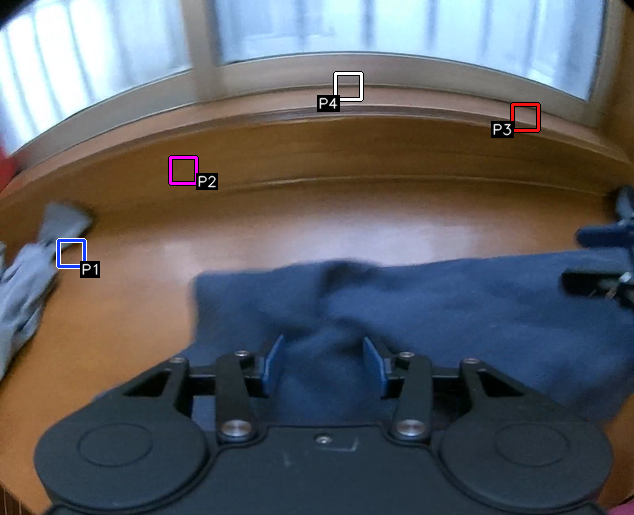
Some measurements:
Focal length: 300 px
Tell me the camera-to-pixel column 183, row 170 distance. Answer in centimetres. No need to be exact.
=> 30
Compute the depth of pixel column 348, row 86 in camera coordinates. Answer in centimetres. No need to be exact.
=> 30
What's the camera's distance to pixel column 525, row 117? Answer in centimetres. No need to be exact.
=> 28
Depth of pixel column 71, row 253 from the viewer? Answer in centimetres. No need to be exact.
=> 28
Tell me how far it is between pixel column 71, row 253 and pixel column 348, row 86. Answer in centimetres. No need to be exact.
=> 41
